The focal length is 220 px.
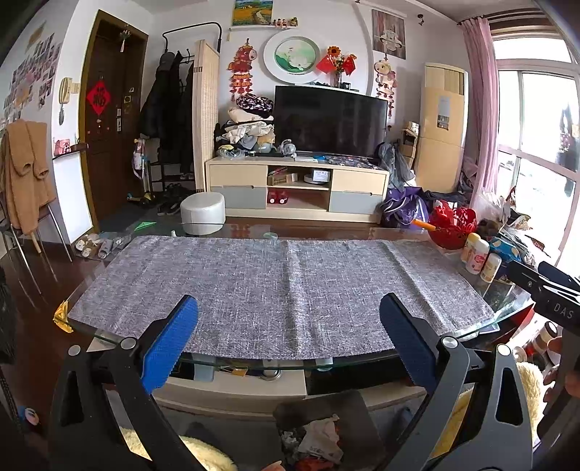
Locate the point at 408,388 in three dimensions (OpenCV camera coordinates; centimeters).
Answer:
(37.2, 49.0, 50.6)

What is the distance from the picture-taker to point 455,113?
1439mm

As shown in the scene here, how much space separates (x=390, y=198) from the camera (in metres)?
1.783

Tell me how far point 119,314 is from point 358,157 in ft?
7.107

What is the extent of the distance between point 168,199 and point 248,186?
883 millimetres

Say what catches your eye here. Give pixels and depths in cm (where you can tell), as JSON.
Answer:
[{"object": "dark bin", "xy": [326, 406], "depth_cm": 37.6}, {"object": "trash", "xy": [319, 440]}]

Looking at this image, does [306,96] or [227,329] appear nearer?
[227,329]

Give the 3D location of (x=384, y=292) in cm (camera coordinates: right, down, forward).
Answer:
(21.7, 13.7, 47.3)

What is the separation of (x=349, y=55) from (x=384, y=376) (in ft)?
8.129

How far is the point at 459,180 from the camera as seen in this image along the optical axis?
1.678 meters

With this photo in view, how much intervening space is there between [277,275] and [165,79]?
7.223 ft

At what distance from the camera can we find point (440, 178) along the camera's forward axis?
175.1 cm

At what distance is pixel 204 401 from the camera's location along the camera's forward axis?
16.07 inches

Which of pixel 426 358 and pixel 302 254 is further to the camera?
pixel 302 254

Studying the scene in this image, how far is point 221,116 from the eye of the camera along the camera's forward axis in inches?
74.65

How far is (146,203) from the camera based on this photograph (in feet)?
6.425

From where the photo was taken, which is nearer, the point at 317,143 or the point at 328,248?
the point at 328,248

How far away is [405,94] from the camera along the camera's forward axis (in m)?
1.834
